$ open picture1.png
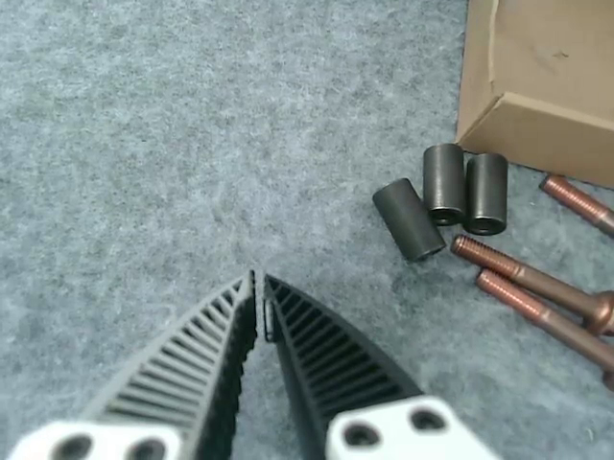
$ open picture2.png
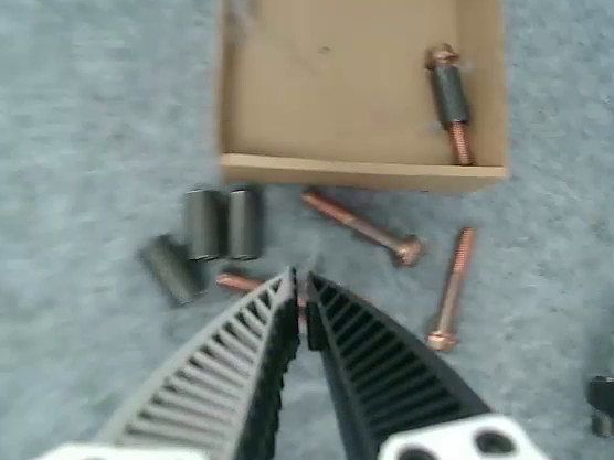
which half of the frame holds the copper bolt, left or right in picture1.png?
right
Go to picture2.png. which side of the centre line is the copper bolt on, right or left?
right
